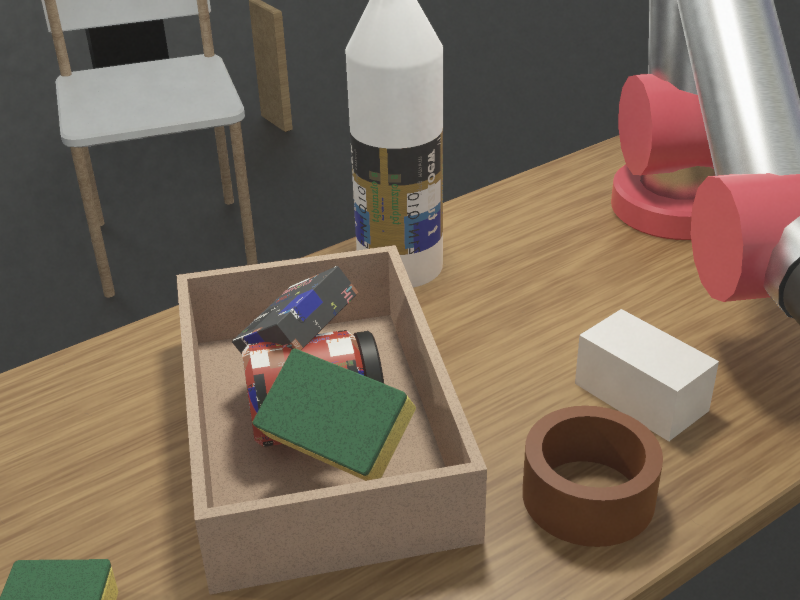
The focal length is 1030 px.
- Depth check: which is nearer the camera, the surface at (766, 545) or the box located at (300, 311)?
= box located at (300, 311)
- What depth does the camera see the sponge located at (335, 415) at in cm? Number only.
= 73.6
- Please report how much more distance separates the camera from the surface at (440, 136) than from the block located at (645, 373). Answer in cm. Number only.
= 13.4
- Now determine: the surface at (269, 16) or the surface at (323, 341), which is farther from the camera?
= surface at (269, 16)
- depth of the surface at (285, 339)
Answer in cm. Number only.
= 80.2
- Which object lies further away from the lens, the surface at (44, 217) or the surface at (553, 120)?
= surface at (553, 120)
